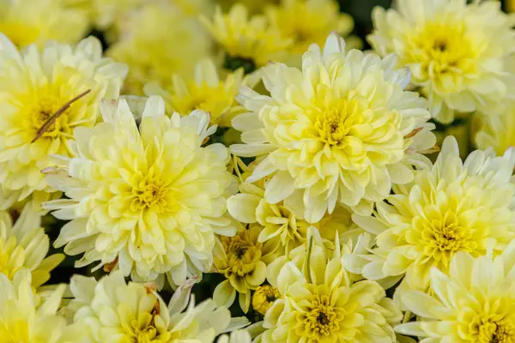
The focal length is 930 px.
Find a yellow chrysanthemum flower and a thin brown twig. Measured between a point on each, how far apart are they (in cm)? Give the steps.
Yellow chrysanthemum flower: pixel (334, 129), depth ≈ 26.3 cm
Thin brown twig: pixel (57, 116), depth ≈ 27.9 cm
Gap in the image plane ≈ 8.2 cm
Depth gap = 27.9 − 26.3 = 1.6 cm
Distance = √(gap in the image plane² + depth gap²) = √(8.2² + 1.6²) = 8.4 cm
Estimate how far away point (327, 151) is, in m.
0.260
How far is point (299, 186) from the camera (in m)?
0.258
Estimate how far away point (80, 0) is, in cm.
41.1
